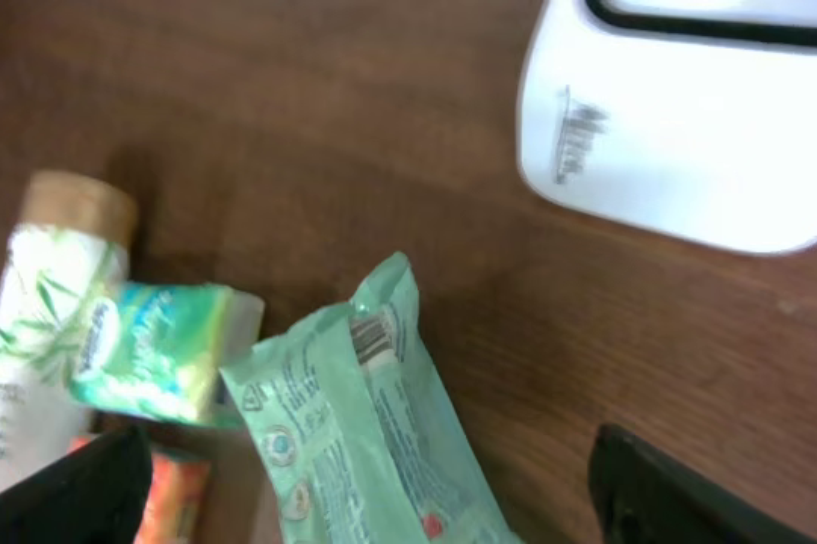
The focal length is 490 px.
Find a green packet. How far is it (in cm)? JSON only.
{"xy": [336, 390], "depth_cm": 14.1}
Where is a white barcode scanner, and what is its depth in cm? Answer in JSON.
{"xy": [687, 95], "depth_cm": 12.6}
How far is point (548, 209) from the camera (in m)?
0.190
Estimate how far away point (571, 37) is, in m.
0.139
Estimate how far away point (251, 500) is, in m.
0.186
